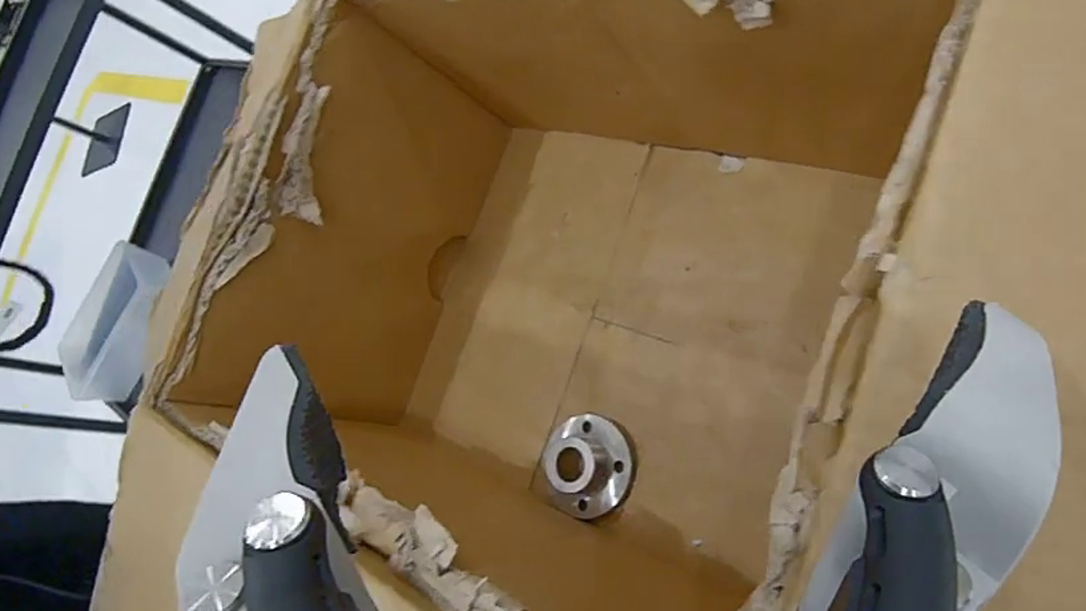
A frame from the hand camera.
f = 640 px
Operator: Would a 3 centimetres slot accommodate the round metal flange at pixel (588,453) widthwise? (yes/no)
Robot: no
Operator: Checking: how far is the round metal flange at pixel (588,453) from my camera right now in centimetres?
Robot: 33.3
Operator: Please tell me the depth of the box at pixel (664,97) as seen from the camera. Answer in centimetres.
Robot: 30.3
